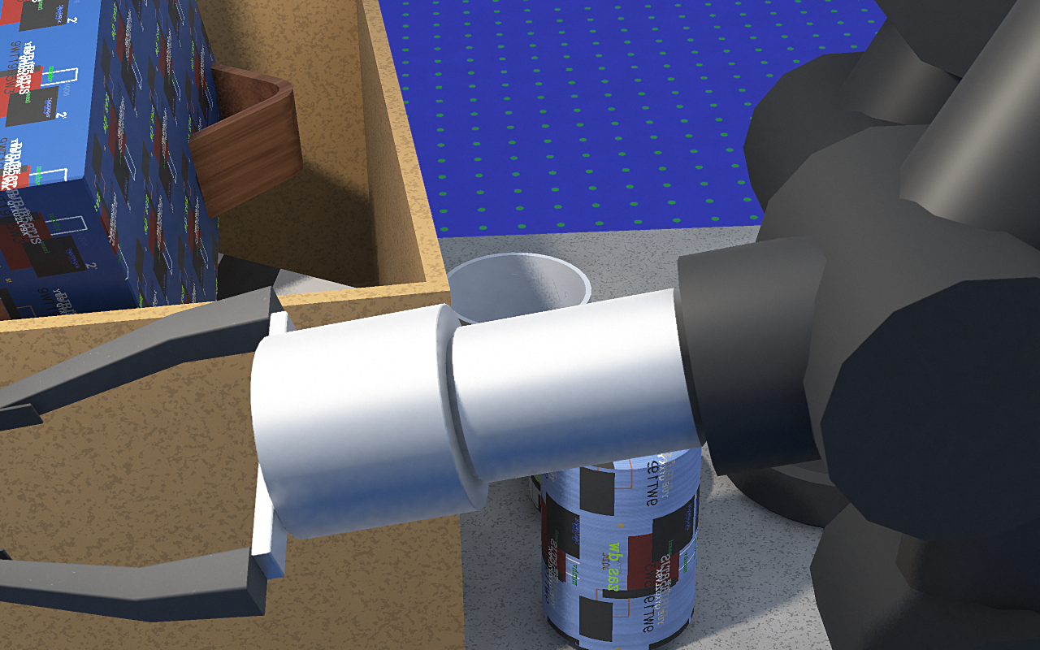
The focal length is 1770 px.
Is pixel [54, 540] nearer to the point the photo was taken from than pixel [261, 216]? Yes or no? Yes
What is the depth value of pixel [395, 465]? Somewhere near 52.3 cm.
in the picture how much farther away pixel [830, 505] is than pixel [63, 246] It's 23.2 cm farther away.
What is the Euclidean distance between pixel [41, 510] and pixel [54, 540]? Looks like 1.6 cm.
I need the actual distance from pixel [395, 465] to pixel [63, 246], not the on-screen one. Estimated: 22.5 cm.
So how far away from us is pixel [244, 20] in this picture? 104.7 cm from the camera.
